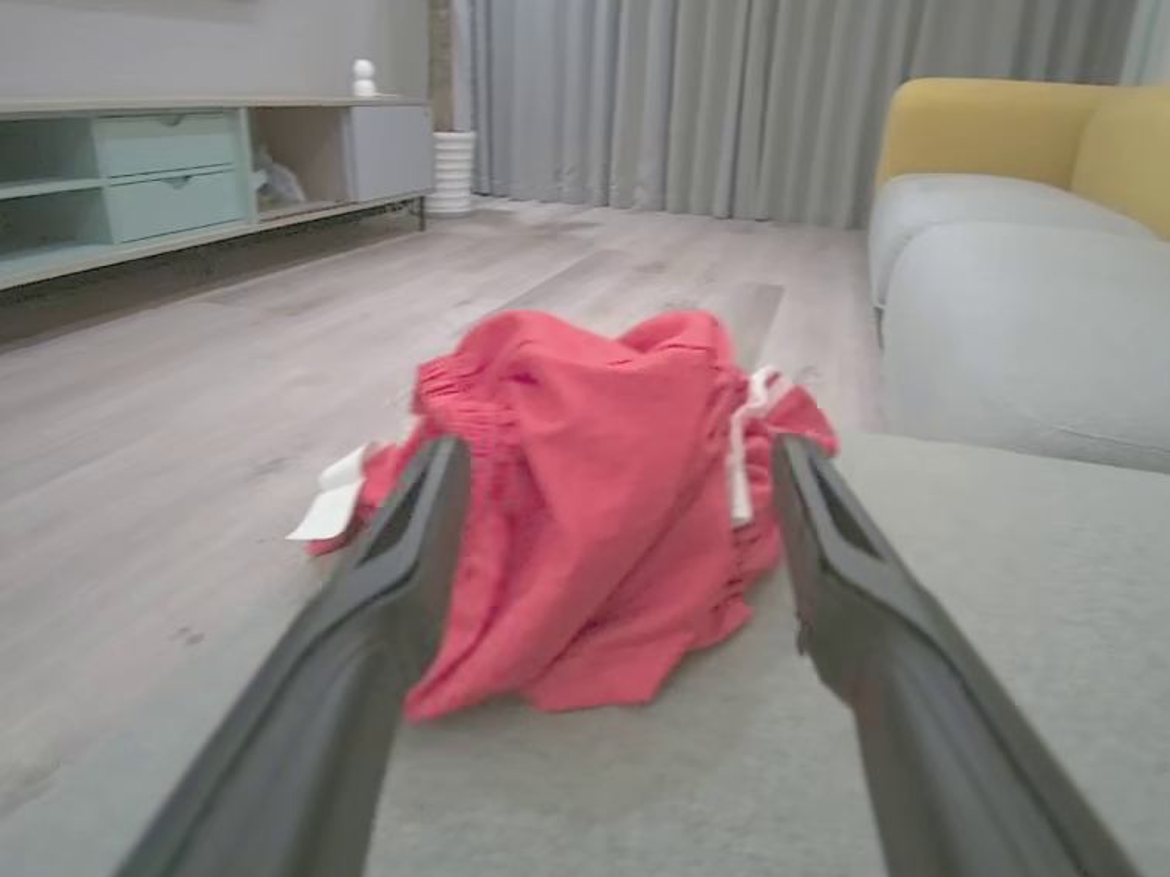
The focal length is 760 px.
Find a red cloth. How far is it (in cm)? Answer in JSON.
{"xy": [608, 562], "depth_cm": 23.4}
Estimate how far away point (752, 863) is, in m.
0.21
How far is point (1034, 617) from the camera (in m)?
0.30
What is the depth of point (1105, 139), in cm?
220.8
